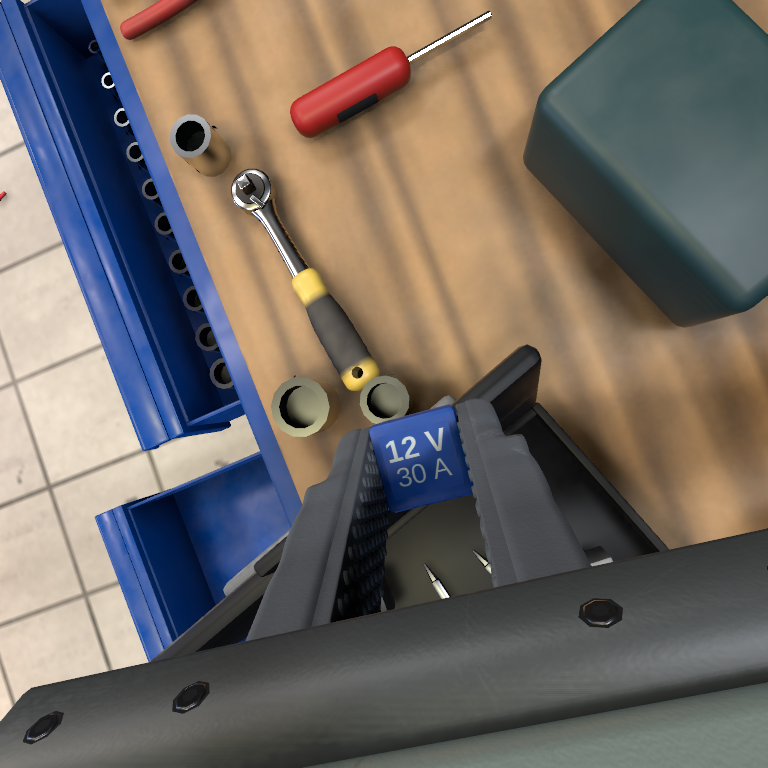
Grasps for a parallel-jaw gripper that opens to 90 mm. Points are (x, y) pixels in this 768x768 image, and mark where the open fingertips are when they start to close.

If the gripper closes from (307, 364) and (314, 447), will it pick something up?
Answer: Yes

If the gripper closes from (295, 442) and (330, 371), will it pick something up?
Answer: Yes

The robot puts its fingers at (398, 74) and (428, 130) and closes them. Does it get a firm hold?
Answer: No

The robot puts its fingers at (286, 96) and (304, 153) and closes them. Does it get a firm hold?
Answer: No

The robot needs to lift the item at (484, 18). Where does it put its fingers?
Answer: [[341, 56], [390, 130]]

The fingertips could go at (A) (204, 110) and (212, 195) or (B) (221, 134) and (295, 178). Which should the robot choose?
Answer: A

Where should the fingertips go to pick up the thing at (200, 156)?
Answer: [[185, 178], [230, 126]]

